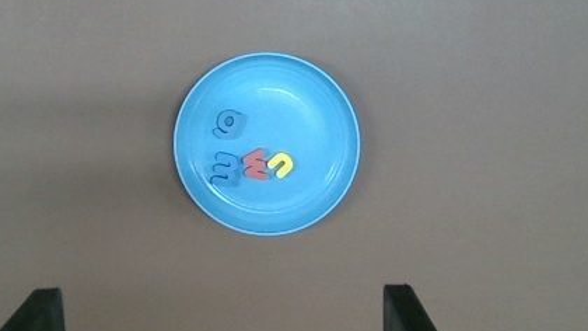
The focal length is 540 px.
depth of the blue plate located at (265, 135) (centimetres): 58.9
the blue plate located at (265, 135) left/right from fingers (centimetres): right: 2.0
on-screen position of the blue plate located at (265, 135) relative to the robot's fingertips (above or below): above
